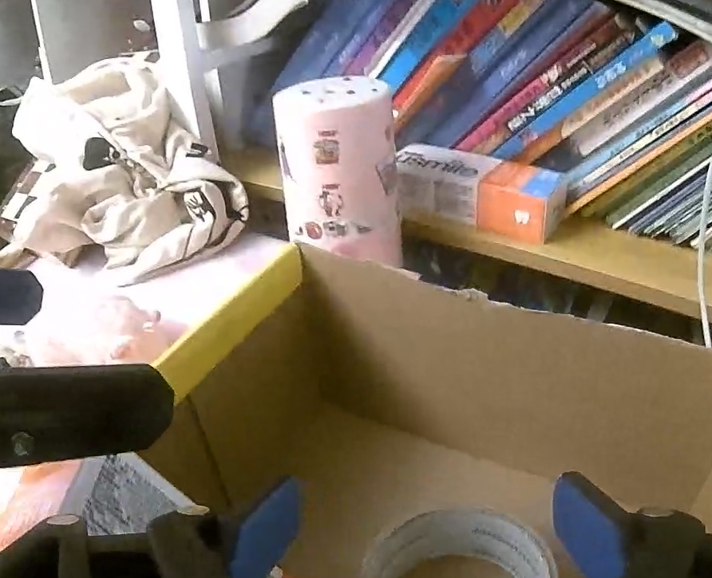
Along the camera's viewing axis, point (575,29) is 39.6 cm out.
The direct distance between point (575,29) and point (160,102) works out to 38.6 cm.
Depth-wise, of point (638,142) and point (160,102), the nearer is point (638,142).
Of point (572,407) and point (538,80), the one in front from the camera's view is point (572,407).
